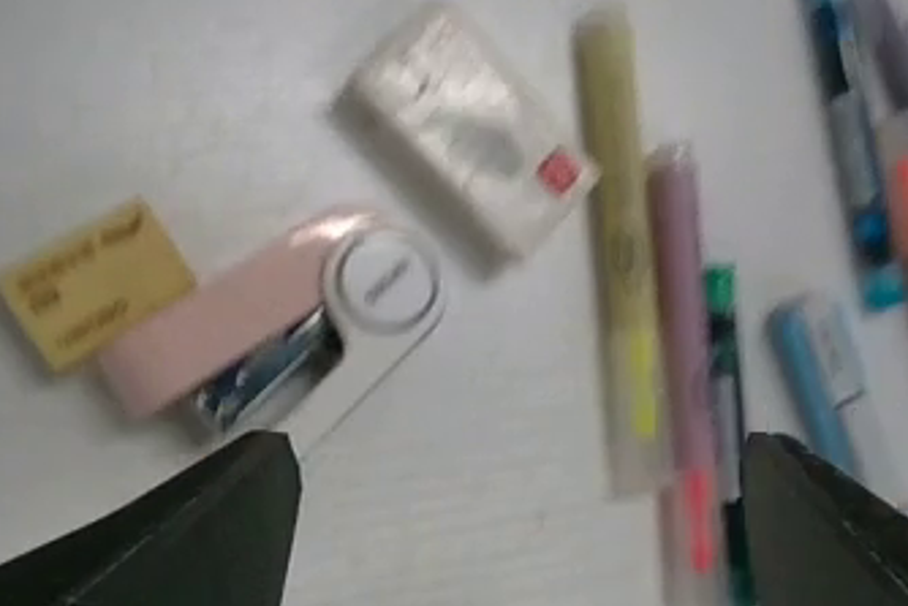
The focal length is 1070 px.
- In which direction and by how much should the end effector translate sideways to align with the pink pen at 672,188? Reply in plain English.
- I'd say 3.5 cm right.
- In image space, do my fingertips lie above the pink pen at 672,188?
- No.
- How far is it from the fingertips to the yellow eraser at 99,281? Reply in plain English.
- It measures 10.5 cm.
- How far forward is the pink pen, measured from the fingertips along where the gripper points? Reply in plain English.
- It's 11.3 cm.
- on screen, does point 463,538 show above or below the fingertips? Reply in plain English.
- In the image, point 463,538 is below the fingertips.
